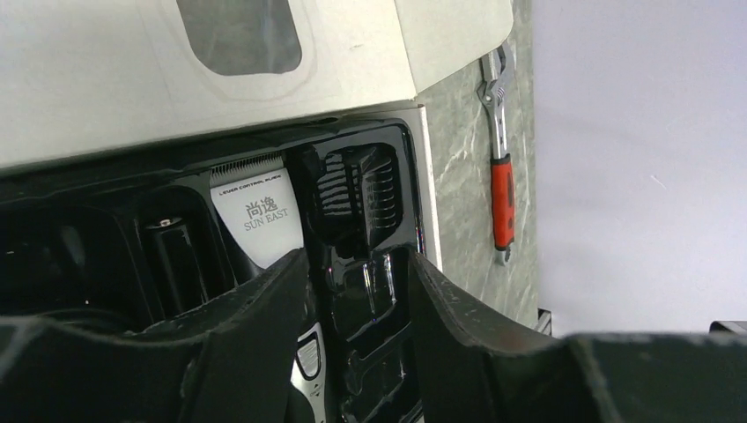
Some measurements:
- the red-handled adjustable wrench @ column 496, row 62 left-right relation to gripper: right
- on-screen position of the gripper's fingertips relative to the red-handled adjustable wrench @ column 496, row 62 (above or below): below
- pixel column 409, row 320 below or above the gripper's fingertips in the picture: below
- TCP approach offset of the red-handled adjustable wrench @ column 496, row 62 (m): 0.273
